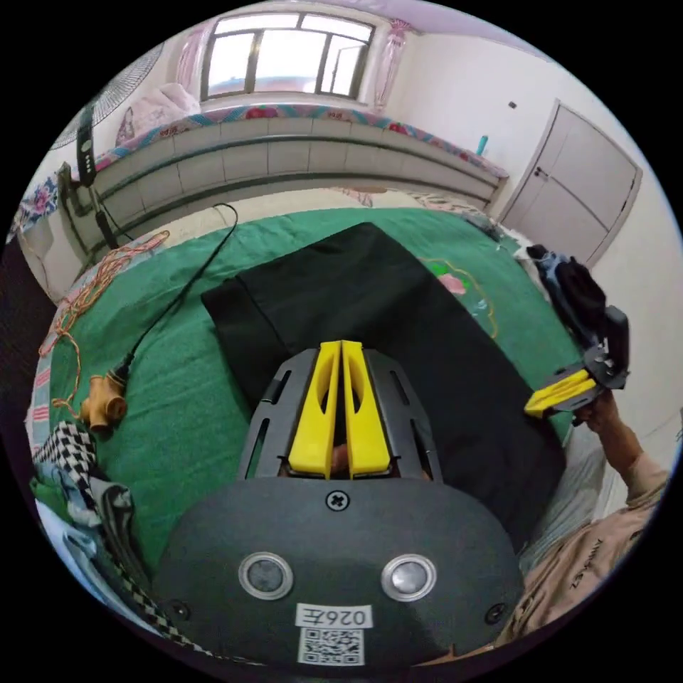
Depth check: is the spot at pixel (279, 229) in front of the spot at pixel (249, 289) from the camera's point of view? No
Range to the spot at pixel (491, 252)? Roughly 50.3 cm from the viewpoint.
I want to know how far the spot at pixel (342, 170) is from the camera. It's roughly 85.7 cm from the lens.
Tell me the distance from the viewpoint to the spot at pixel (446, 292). Roughly 30.6 cm.
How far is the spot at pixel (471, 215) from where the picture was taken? About 63.1 cm.
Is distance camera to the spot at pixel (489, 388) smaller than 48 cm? Yes
